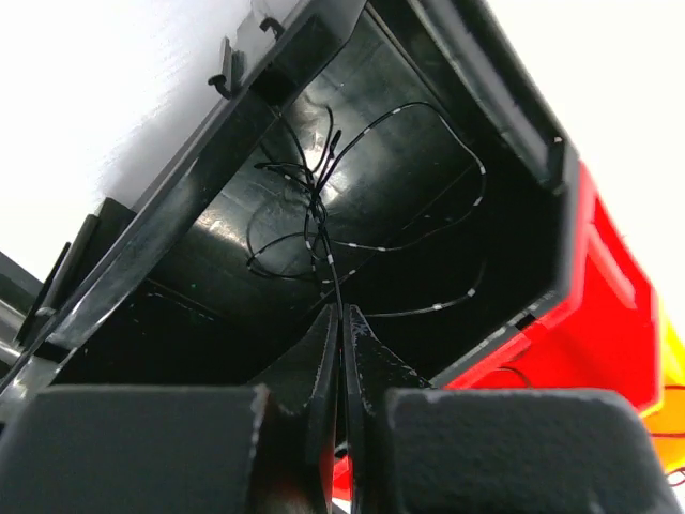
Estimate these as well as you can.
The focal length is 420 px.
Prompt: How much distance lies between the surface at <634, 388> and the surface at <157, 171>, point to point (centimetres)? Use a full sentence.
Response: A straight line from the surface at <634, 388> to the surface at <157, 171> would be 24.6 centimetres long.

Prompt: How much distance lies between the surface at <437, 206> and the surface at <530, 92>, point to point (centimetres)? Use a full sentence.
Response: A straight line from the surface at <437, 206> to the surface at <530, 92> would be 6.4 centimetres long.

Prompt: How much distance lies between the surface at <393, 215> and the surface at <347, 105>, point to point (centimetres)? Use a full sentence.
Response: A straight line from the surface at <393, 215> to the surface at <347, 105> would be 5.5 centimetres long.

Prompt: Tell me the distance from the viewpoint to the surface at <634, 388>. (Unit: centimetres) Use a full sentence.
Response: The camera sees the surface at <634, 388> at a depth of 21.1 centimetres.

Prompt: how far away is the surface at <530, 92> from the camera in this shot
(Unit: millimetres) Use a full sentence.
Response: From where the picture was taken, the surface at <530, 92> is about 139 millimetres away.

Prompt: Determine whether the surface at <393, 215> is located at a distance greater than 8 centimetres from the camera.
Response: Yes

